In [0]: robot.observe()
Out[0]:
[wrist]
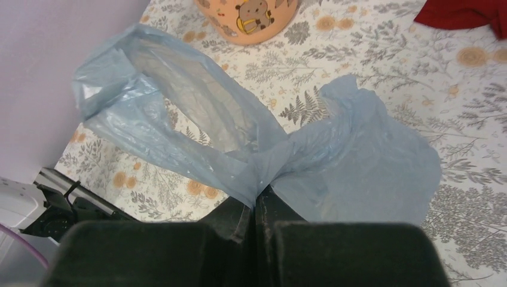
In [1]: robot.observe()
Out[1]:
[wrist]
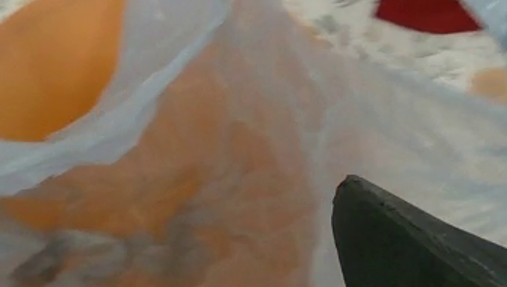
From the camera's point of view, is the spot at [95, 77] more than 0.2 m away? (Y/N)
Y

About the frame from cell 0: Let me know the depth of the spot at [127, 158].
0.611 m

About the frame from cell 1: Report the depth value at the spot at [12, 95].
0.358 m

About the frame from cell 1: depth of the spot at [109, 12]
0.352 m

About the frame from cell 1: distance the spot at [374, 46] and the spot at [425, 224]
0.476 m

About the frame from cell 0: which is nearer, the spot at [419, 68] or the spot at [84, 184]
The spot at [419, 68]

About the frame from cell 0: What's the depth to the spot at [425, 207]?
0.354 m

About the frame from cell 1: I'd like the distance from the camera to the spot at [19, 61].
0.351 m

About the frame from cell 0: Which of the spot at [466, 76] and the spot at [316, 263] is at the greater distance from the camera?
The spot at [466, 76]

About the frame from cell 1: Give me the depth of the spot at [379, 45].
0.576 m

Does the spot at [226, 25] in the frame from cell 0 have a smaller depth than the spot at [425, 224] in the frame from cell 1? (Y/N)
N

